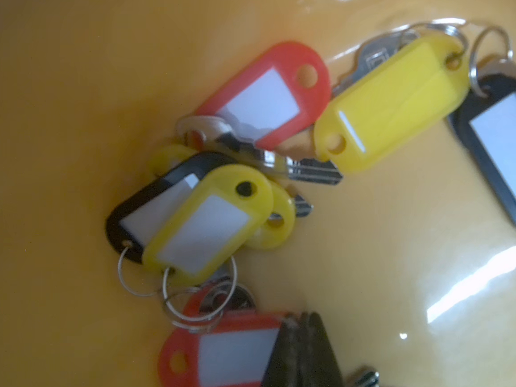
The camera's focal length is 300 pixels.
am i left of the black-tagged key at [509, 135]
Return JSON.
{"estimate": true}
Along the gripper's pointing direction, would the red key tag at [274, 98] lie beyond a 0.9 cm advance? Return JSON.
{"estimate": true}
